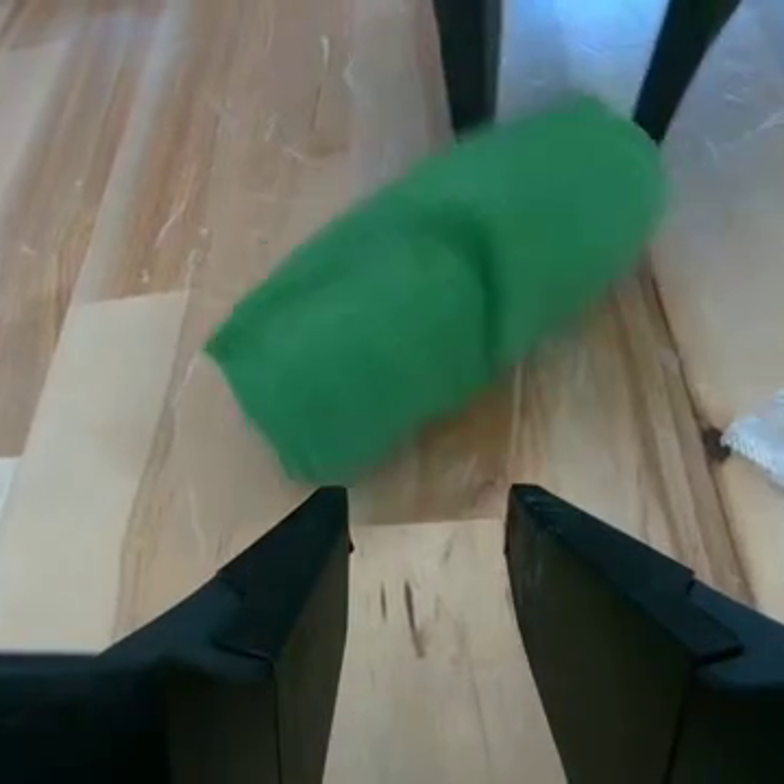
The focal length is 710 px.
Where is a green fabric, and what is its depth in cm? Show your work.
Location: (421, 292)
Edges: (250, 420), (645, 136)
Size in pixels = √((645 - 250)² + (420 - 136)²) = 486 px
True size ≈ 10.4 cm
Depth = focal length · true size / size in pixels = 710 · 10.4 / 486 = 15.2 cm
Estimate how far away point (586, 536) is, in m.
0.084
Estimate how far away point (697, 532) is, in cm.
14.1
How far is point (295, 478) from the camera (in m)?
0.166
